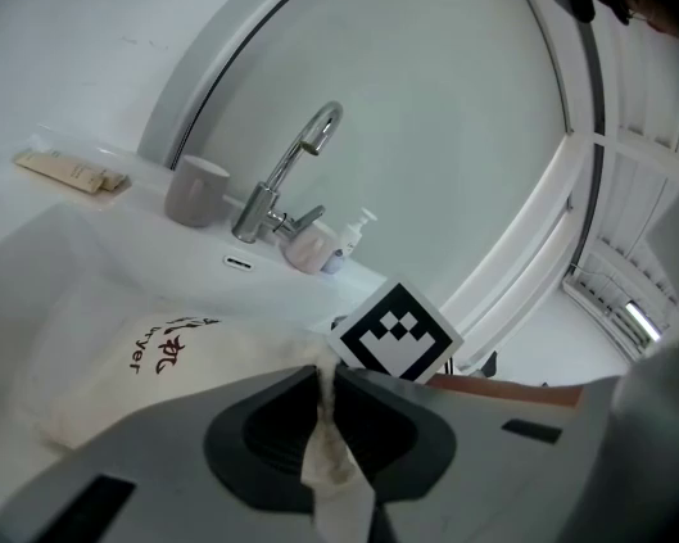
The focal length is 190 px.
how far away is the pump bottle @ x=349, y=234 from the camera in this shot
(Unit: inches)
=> approx. 16.5 in
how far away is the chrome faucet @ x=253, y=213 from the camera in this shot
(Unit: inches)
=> approx. 12.1 in
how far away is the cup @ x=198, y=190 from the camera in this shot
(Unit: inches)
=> approx. 8.5 in
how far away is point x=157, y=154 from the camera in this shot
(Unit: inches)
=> approx. 10.7 in
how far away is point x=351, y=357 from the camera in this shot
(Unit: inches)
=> approx. 4.2 in
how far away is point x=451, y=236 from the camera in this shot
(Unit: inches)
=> approx. 34.5 in
